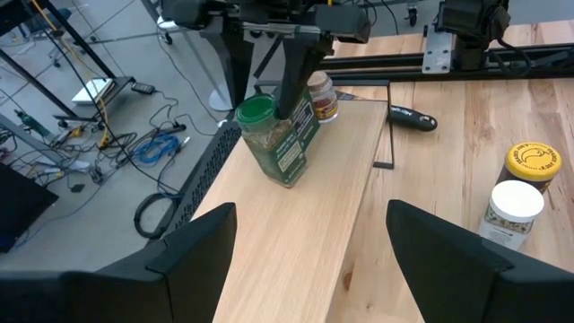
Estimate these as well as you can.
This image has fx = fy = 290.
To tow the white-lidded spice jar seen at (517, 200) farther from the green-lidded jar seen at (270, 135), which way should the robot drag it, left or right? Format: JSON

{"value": "right"}

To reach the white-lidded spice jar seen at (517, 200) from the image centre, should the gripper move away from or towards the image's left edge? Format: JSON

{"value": "away from"}

